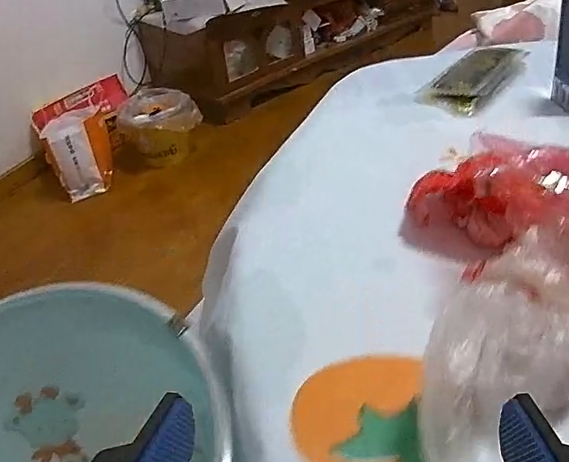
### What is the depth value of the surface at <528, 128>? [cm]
I'd estimate 31.6 centimetres.

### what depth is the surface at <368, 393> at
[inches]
About 6.7 inches.

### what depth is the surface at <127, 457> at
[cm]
8.3 centimetres from the camera.

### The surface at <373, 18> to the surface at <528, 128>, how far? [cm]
The distance is about 206.4 centimetres.

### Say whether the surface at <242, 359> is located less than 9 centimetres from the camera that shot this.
nope

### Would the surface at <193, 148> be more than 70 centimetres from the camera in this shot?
yep

